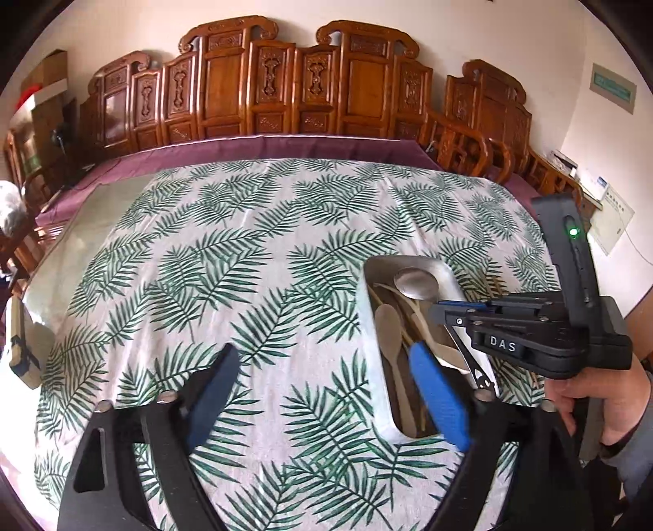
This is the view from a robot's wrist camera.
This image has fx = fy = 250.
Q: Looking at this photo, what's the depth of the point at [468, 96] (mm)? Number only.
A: 955
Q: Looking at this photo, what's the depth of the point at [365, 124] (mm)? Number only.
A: 1075
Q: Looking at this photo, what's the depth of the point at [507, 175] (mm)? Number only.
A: 705
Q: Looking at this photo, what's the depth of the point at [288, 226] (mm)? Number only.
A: 406
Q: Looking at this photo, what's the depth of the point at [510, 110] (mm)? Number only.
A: 964
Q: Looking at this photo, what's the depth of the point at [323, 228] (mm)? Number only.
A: 409
